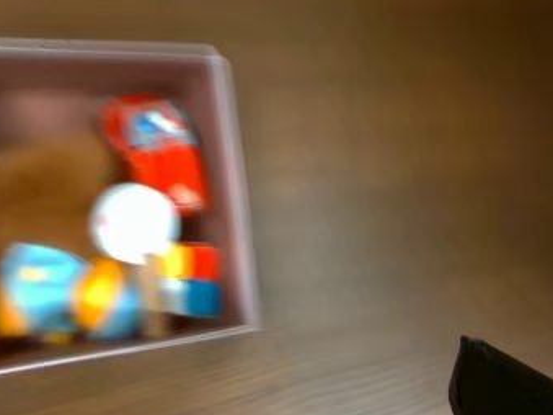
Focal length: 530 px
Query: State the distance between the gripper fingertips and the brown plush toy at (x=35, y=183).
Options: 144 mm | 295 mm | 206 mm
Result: 295 mm
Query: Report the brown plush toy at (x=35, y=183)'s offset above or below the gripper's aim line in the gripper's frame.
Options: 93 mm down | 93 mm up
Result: 93 mm down
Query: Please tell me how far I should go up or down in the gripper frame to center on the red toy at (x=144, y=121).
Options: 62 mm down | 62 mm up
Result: 62 mm down
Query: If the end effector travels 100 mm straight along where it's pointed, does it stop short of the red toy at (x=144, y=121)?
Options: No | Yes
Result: Yes
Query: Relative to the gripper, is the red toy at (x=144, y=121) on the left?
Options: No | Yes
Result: Yes
